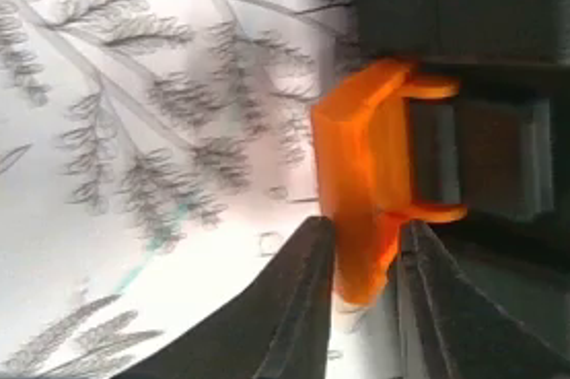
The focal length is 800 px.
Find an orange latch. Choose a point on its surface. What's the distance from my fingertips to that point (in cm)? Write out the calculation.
Where the fingertips would meet: pixel (361, 233), depth ≈ 14.9 cm
Orange latch: pixel (361, 120), depth ≈ 14.3 cm
Forward = object depth - fingertip depth = 14.3 - 14.9 = -0.6 cm
Right of the fingertips ≈ 0.0 cm
Down from the fingertips ≈ -2.1 cm
Distance = √(forward² + right² + down²) = √((-0.6)² + 0.0² + (-2.1)²) = 2.2 cm
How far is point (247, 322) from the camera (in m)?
0.093
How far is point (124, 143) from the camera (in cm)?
15.2
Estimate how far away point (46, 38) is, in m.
0.139
